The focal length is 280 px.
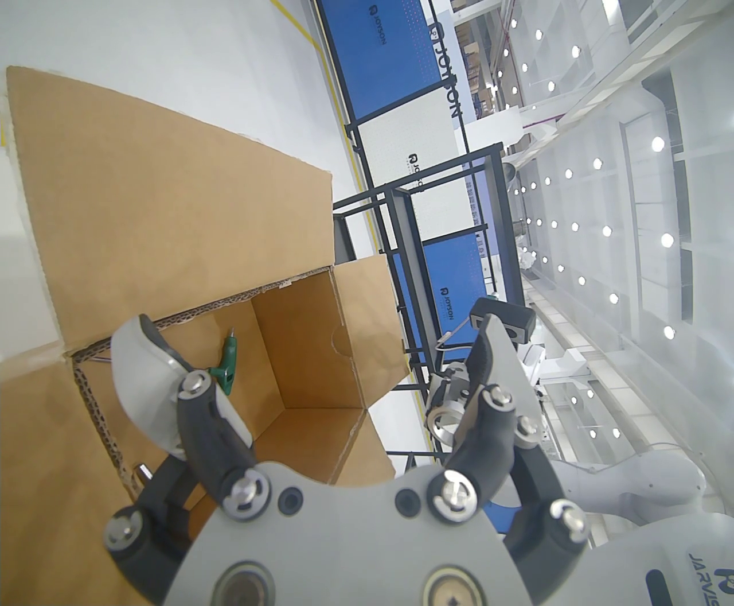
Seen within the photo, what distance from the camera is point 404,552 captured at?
5.4 cm

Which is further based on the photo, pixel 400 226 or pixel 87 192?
pixel 400 226

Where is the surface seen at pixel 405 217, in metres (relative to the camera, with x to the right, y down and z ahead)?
(0.224, -0.367, 1.115)

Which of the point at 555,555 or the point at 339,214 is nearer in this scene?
the point at 555,555

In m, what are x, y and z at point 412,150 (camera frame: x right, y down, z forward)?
(0.626, -1.591, 2.736)

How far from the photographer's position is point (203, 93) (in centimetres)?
122.1

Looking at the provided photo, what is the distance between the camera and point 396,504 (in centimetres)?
6.1

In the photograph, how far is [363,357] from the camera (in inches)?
16.76

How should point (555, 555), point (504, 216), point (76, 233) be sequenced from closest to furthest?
1. point (555, 555)
2. point (76, 233)
3. point (504, 216)

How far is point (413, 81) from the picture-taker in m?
2.533

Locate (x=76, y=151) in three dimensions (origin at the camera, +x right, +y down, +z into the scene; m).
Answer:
(-0.117, -0.067, 0.107)

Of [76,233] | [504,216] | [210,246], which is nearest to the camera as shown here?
[76,233]

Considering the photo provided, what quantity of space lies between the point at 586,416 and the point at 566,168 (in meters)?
4.574

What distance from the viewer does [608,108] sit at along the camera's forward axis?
393.2 centimetres

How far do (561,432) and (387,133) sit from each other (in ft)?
18.313

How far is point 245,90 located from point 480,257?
247.8cm

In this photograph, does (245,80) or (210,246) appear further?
(245,80)

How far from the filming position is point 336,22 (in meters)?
2.572

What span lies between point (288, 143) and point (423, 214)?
1634 mm

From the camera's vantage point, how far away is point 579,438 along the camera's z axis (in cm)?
454.6

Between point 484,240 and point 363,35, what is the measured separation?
2.354 metres

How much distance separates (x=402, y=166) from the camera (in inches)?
110.93

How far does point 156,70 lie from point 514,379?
1577mm
